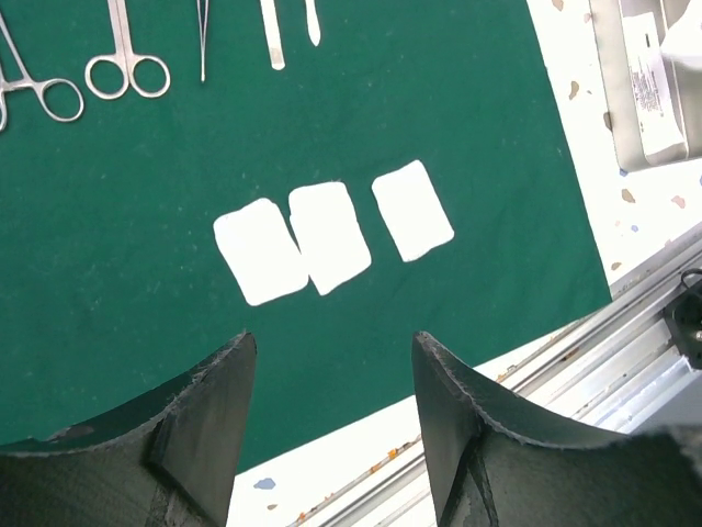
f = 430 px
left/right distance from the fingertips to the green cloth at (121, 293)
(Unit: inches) It comes to 5.9 inches to the left.
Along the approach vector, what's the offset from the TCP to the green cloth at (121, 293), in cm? Approx. 9.6 centimeters.
